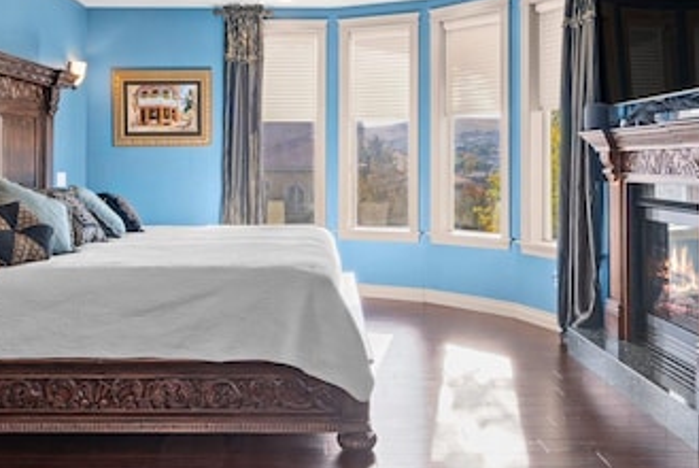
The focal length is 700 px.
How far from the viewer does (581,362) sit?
4.33 meters

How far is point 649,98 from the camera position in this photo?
12.4 ft

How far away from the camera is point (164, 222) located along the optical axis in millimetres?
6293

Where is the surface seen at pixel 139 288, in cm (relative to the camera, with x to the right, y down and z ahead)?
(-90, 22, 299)

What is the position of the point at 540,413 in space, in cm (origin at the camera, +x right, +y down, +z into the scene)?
(92, 85, 351)

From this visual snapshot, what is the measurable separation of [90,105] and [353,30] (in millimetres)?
2482

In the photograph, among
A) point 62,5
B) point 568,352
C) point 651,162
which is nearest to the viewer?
point 651,162

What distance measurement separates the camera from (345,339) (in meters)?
3.01

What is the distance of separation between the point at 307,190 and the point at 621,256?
301 centimetres

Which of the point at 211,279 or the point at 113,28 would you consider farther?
the point at 113,28

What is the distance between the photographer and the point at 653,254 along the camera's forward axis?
414cm

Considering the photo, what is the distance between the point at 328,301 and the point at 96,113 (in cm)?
405

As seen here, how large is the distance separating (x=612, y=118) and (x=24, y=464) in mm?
3681

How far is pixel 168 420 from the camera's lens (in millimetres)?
3062

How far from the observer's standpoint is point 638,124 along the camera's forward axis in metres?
3.94

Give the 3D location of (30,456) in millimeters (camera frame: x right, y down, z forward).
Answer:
(-1341, 922, 2997)

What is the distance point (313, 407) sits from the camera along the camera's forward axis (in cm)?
308

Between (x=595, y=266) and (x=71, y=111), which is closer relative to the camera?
(x=595, y=266)

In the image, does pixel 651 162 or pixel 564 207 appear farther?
pixel 564 207

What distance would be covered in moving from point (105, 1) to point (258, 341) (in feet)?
13.4

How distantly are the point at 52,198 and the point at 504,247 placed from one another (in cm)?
344

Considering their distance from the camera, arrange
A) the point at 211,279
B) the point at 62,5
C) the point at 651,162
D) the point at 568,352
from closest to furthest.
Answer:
1. the point at 211,279
2. the point at 651,162
3. the point at 568,352
4. the point at 62,5

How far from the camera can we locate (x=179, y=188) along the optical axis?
6257 mm
